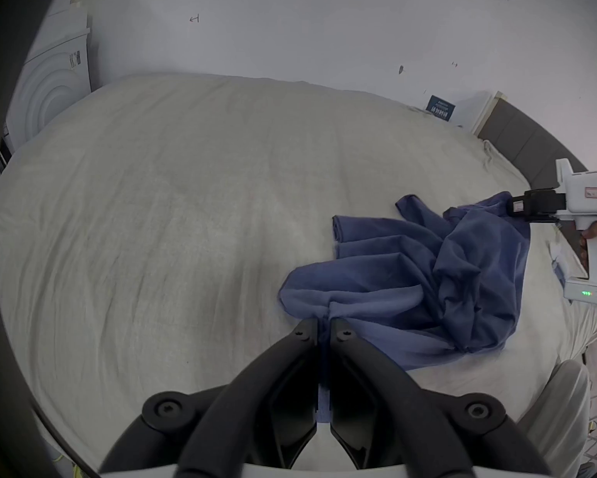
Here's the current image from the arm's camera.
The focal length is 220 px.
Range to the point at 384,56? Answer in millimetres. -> 704 mm
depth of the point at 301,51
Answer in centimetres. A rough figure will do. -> 72 cm
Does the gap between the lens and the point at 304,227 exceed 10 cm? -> yes
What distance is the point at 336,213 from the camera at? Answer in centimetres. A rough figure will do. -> 31 cm
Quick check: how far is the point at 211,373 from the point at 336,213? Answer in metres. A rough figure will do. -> 0.26 m
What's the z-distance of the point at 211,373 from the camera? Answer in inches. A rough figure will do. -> 7 in
